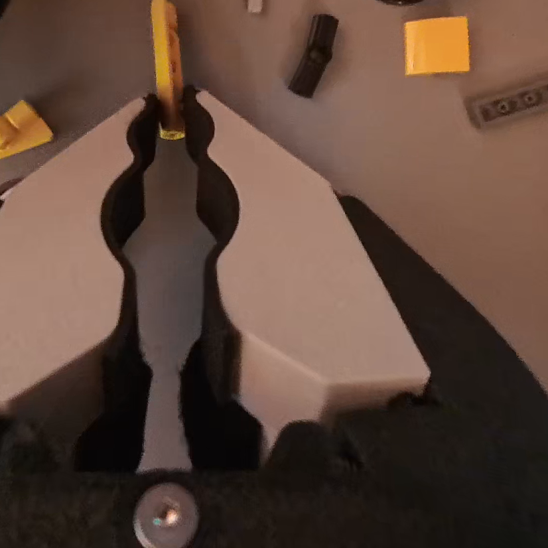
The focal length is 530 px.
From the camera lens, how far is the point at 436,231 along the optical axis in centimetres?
16.8

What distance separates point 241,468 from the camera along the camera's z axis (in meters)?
0.169

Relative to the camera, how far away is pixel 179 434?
16.6cm

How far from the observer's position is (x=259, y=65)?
15.3 centimetres

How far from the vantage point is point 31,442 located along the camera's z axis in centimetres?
6.1

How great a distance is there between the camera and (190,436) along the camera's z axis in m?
0.166

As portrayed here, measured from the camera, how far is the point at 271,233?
9.0 centimetres

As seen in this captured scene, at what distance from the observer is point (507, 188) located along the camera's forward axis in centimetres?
16.9

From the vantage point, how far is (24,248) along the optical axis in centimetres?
8.0
